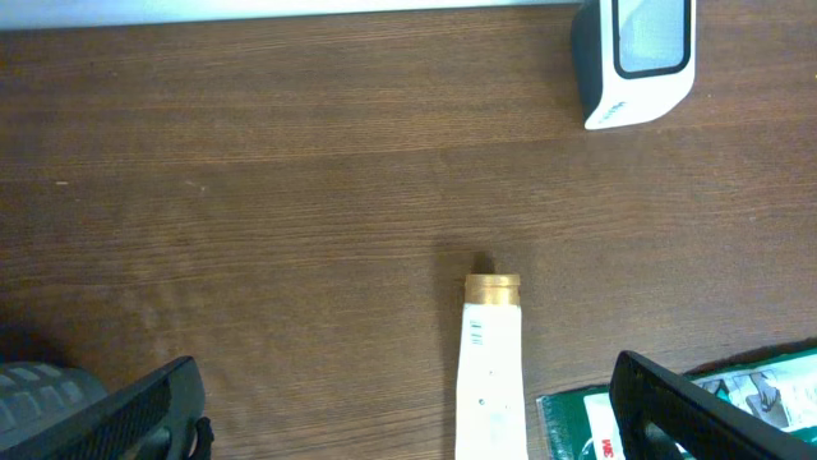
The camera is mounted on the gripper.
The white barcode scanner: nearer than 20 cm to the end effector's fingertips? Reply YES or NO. NO.
